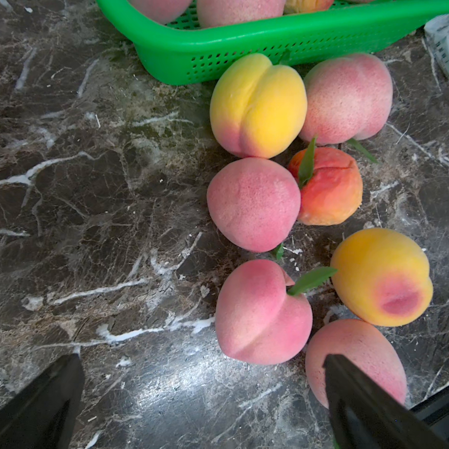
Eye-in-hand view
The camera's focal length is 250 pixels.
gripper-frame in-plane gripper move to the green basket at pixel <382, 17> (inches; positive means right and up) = [+5.5, +5.2]
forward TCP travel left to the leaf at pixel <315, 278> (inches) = 3.6
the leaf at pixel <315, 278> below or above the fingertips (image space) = above
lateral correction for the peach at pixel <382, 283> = right
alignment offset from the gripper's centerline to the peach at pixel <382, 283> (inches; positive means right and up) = [+5.8, -1.8]
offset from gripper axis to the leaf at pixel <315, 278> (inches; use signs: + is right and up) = [+3.4, -1.3]
